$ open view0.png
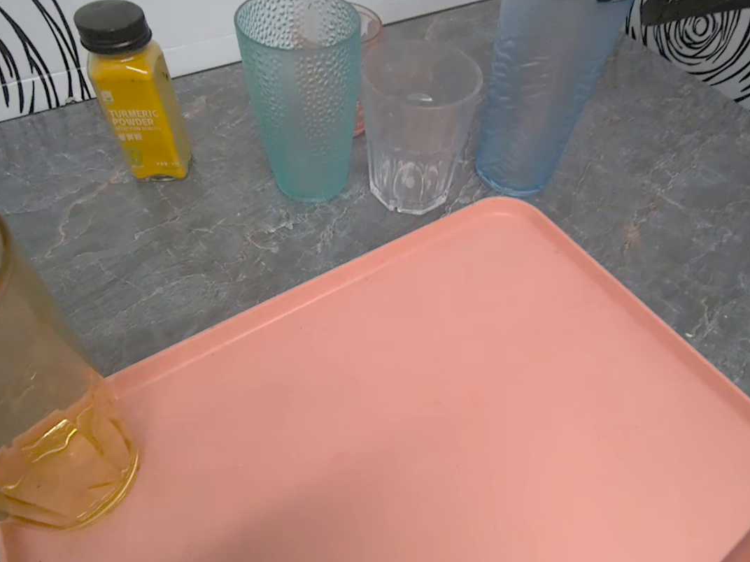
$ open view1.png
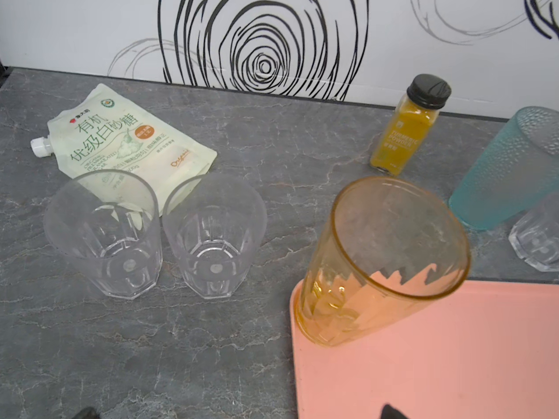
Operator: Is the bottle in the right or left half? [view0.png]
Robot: Left
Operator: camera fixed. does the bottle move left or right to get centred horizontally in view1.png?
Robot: Left
